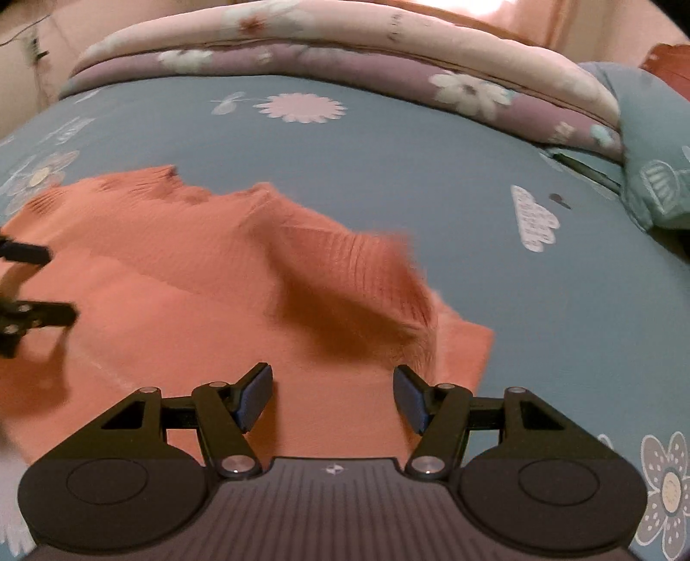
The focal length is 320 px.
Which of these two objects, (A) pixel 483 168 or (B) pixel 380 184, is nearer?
(B) pixel 380 184

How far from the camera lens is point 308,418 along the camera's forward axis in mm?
159

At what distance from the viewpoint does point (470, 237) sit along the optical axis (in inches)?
11.56

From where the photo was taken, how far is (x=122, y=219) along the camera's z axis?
24.9 cm

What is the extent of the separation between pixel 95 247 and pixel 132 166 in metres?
0.18

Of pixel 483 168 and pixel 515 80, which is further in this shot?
pixel 515 80

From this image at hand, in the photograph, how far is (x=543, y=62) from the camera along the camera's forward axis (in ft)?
1.35

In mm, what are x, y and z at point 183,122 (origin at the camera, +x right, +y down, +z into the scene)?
(-245, -285, 428)

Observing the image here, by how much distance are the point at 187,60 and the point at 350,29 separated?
0.44 m

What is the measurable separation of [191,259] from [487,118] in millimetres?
595

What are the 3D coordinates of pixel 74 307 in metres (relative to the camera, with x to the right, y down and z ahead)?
(-0.196, 0.008, 0.186)

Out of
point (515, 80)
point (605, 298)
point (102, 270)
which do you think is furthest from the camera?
point (515, 80)

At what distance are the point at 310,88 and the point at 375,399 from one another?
0.61 meters

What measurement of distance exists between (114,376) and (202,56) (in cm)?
81.6

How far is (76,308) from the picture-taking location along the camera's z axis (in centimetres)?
18.9

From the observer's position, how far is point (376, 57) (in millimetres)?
518

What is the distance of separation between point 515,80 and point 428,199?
1.437ft

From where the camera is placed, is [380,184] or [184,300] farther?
[380,184]

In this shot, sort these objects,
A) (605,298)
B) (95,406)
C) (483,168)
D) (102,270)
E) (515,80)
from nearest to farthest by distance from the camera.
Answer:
(95,406), (102,270), (605,298), (483,168), (515,80)

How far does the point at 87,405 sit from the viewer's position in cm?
15.5

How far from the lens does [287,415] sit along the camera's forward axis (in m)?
0.16

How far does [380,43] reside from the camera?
49.6 centimetres

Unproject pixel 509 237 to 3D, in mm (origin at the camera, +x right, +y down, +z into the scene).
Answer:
(187, -64, 301)
